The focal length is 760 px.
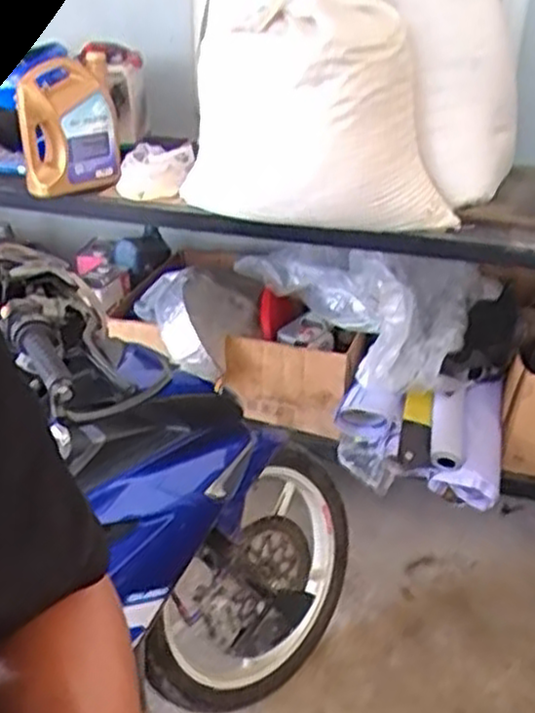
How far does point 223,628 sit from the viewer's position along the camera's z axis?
1448 millimetres

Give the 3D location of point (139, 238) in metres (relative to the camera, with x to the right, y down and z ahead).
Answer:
(-0.407, -0.378, 2.432)

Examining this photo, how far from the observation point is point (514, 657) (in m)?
1.761

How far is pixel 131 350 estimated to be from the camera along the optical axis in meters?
1.355

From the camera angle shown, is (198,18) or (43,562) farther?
(198,18)

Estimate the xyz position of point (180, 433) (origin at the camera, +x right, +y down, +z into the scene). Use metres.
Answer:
(-0.142, 0.127, 1.255)

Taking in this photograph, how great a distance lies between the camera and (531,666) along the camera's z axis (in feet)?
5.586

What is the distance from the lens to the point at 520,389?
1.745m

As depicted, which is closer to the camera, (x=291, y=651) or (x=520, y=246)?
(x=520, y=246)

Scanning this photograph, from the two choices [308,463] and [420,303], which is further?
[420,303]

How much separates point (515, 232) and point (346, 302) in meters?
0.437

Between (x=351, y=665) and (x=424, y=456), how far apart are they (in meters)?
0.492

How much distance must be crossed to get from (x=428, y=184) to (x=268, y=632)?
0.988 metres

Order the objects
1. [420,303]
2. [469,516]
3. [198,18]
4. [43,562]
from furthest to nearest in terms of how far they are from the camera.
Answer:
[198,18] → [469,516] → [420,303] → [43,562]

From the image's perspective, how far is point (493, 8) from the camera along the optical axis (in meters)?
1.575

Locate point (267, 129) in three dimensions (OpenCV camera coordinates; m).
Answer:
(0.000, -0.459, 1.528)

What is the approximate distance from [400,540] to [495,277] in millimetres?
775

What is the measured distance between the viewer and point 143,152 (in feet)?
5.931

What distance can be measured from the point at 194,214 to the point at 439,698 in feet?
4.042

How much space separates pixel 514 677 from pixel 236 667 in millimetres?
624

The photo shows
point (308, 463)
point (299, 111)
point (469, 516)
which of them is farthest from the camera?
point (469, 516)

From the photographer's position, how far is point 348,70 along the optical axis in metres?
1.390

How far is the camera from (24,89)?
172.1cm
